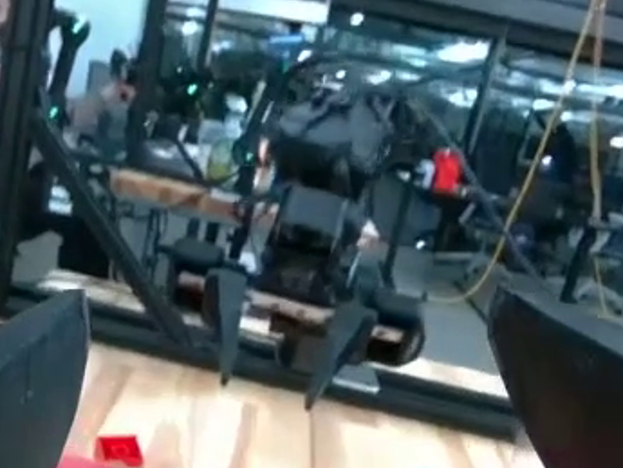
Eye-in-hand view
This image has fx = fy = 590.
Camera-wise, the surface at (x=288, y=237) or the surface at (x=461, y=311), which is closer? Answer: Between the surface at (x=288, y=237) and the surface at (x=461, y=311), the one closer to the camera is the surface at (x=288, y=237).
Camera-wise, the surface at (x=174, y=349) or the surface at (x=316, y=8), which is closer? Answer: Between the surface at (x=174, y=349) and the surface at (x=316, y=8), the one closer to the camera is the surface at (x=174, y=349).
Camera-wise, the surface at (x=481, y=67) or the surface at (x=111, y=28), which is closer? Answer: Between the surface at (x=481, y=67) and the surface at (x=111, y=28), the one closer to the camera is the surface at (x=111, y=28).
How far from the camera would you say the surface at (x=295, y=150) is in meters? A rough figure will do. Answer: The surface at (x=295, y=150) is at a depth of 0.4 m.
